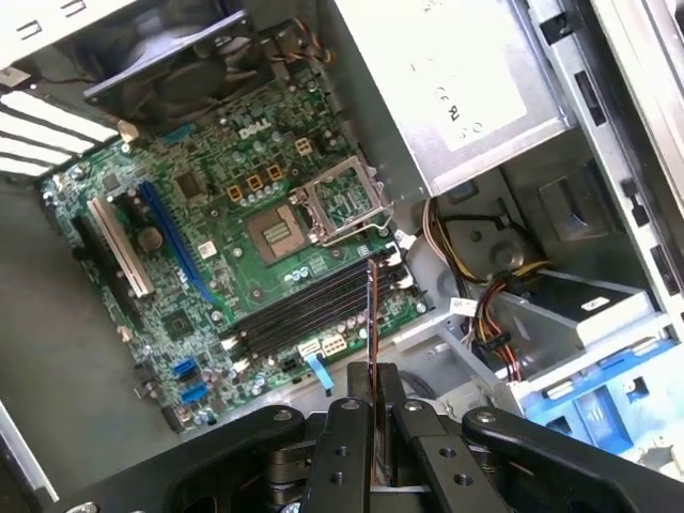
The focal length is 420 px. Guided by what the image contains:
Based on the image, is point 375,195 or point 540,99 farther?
point 375,195

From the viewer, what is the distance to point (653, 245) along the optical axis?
0.675ft

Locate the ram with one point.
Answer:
(371, 321)

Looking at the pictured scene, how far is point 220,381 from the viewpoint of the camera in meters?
0.363

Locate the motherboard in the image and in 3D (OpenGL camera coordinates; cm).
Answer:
(214,231), at (-10.7, 2.5, -35.2)

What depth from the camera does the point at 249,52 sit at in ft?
0.802

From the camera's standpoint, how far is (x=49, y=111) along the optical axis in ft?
0.861

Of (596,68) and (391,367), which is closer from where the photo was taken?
(391,367)

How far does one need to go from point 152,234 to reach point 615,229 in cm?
32.4

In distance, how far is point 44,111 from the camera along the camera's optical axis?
26.0cm

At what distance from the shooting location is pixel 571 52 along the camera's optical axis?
0.197 metres

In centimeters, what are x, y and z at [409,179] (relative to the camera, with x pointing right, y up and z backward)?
(3.7, 4.6, -23.7)

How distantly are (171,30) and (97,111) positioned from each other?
12.5 cm

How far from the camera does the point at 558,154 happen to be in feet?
0.836

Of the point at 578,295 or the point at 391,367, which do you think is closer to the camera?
the point at 391,367

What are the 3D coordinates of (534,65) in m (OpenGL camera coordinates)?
(0.095, 0.097, -0.206)

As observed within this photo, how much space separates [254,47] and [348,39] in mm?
61

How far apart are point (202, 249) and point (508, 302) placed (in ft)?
0.805

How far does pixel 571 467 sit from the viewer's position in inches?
3.37
